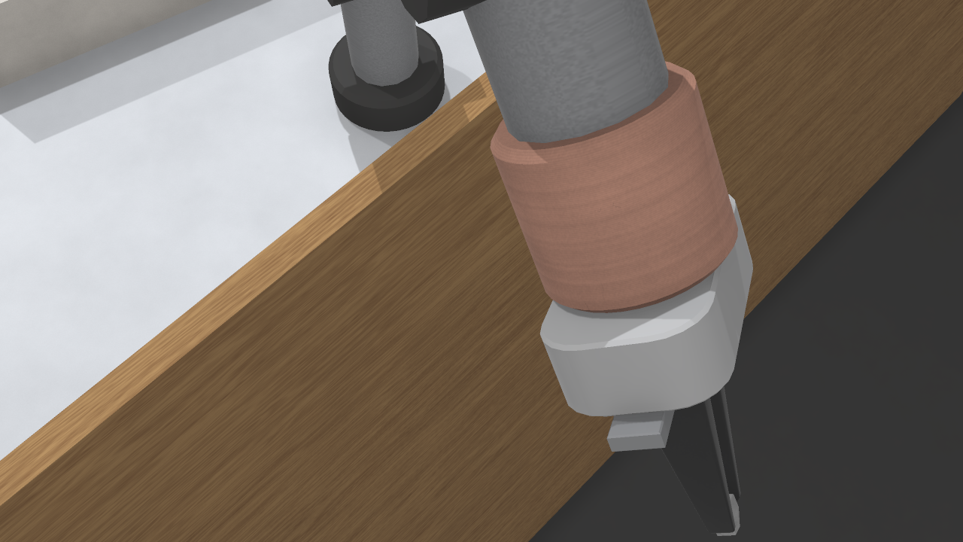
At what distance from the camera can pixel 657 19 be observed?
0.75 m

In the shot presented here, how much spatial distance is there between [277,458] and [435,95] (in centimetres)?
28.5

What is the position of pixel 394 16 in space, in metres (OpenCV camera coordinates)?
(-0.059, -0.172, 0.732)

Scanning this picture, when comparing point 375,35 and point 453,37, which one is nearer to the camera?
point 375,35

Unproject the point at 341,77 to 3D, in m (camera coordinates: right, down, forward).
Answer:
(-0.102, -0.141, 0.793)

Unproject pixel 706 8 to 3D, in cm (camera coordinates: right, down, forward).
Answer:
(16.7, -19.5, 80.8)

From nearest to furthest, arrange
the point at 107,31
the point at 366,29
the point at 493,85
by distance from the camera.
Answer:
1. the point at 493,85
2. the point at 366,29
3. the point at 107,31

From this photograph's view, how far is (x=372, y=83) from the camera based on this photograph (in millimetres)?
789

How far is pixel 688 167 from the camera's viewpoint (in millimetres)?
306

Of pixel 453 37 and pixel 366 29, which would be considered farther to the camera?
pixel 453 37

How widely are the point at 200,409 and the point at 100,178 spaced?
0.26m

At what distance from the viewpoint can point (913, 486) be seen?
1.64m

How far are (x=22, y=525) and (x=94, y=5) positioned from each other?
0.43 m

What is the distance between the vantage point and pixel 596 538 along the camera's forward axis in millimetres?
1612

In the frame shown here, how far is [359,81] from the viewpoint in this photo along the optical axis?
791mm

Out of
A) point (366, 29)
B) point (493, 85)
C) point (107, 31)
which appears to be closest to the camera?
point (493, 85)

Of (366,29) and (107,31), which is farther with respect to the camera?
(107,31)

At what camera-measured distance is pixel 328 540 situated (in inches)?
36.65

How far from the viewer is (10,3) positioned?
0.79 meters

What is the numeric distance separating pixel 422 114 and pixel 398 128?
0.067 feet

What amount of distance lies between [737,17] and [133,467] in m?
0.57

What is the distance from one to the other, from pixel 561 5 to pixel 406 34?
1.595ft

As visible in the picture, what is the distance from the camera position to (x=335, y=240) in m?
0.61
